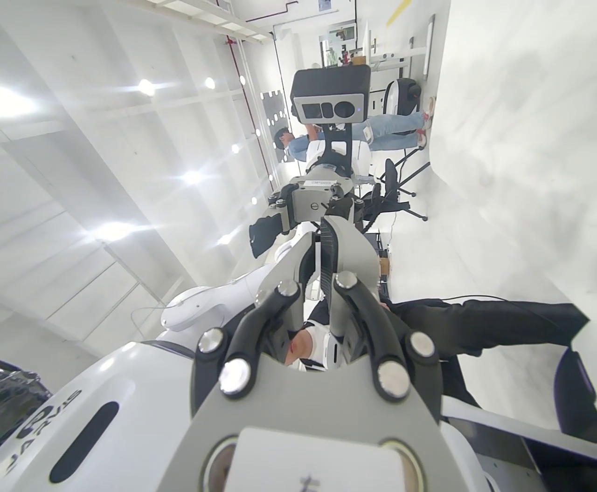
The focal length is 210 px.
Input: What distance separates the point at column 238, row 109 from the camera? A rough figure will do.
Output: 518 cm
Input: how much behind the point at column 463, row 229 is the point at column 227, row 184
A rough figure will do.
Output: 319 cm
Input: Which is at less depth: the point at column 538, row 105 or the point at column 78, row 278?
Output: the point at column 538, row 105
